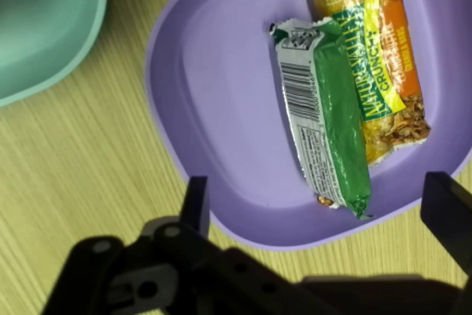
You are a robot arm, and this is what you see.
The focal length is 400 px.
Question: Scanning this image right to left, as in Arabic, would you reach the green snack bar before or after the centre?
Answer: before

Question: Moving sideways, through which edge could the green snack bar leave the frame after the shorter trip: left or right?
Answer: right

